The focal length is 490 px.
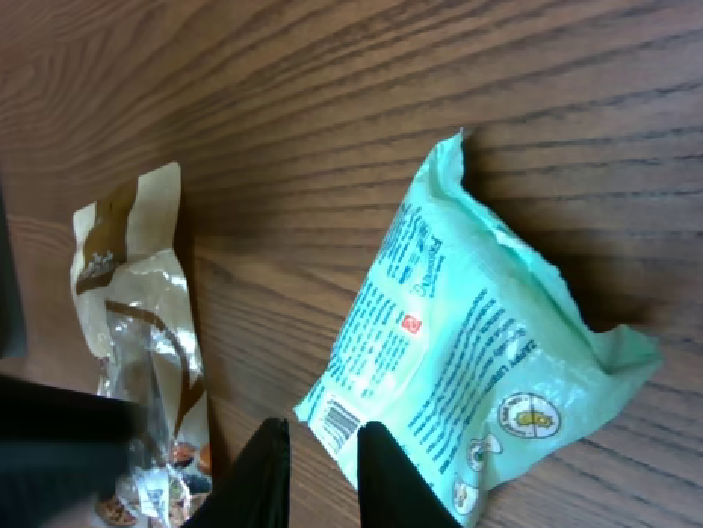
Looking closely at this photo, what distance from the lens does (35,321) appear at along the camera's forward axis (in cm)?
46.5

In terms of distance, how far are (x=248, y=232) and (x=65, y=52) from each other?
212 mm

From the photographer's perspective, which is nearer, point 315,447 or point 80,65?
point 315,447

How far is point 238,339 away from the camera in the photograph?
0.237 meters

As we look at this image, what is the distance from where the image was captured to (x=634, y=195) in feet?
0.389

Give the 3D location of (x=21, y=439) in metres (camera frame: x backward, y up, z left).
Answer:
(-0.130, -0.048, 0.091)

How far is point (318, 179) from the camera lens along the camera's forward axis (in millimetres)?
184

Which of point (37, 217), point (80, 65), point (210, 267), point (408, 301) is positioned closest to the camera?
point (408, 301)

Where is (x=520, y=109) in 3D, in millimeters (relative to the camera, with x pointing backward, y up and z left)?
(-132, 41, -45)

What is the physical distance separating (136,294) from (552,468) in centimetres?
20.7

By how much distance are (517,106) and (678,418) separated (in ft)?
0.285

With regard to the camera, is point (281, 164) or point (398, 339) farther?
point (281, 164)

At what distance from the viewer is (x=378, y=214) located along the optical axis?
0.168 meters

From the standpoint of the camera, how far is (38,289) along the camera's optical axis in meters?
0.440

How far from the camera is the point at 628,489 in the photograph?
0.131 m

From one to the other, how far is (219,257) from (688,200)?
186 mm

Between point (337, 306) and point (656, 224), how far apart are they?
108mm

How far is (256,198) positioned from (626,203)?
0.461 feet

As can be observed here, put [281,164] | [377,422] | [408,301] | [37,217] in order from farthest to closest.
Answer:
[37,217]
[281,164]
[408,301]
[377,422]

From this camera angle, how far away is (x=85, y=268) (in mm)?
303

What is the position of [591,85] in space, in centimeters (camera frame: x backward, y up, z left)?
(-12.0, 4.3, -5.8)

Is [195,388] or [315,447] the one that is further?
[195,388]

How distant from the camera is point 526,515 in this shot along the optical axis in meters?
0.152
